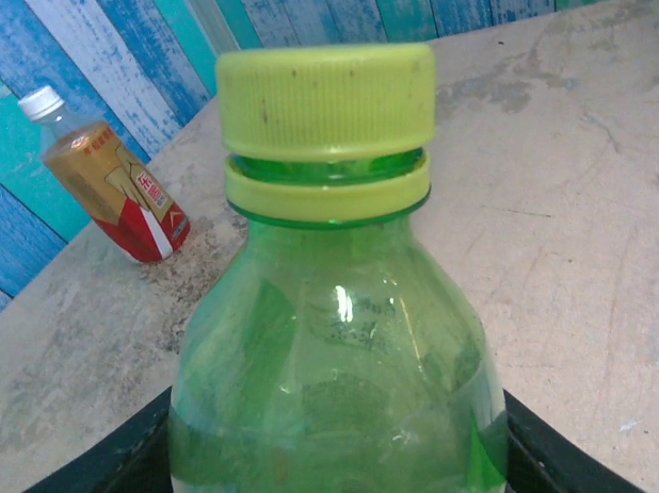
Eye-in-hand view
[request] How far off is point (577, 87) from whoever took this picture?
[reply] 15.1 in
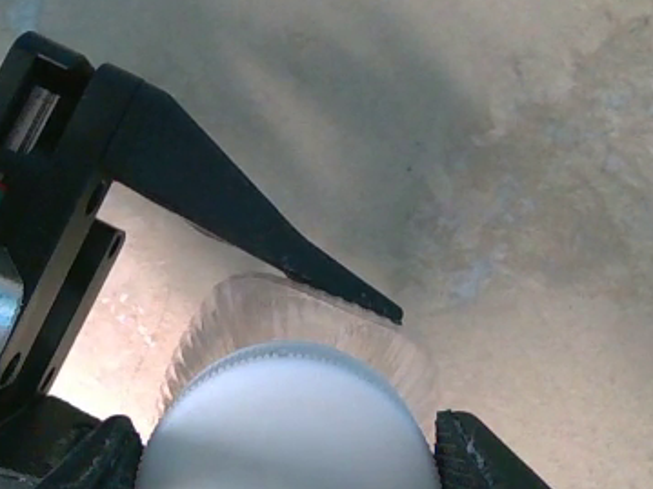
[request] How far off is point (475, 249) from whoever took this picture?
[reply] 11.8 in
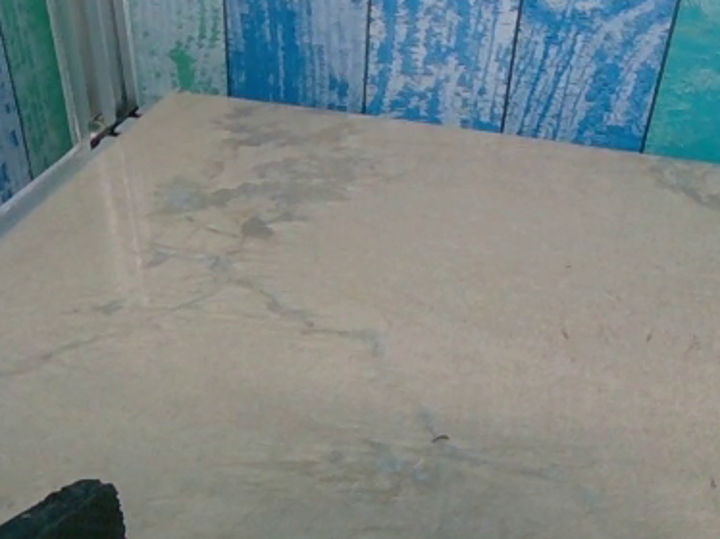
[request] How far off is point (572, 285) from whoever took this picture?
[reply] 13.7 in
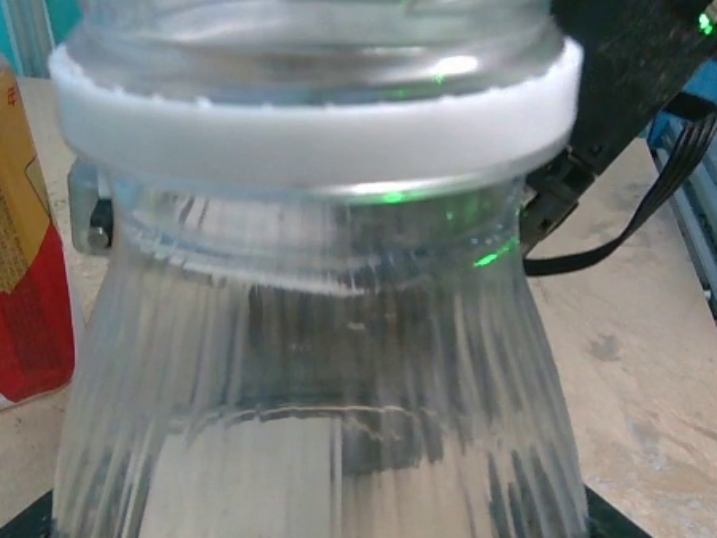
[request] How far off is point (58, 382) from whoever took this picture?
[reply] 10.6 in
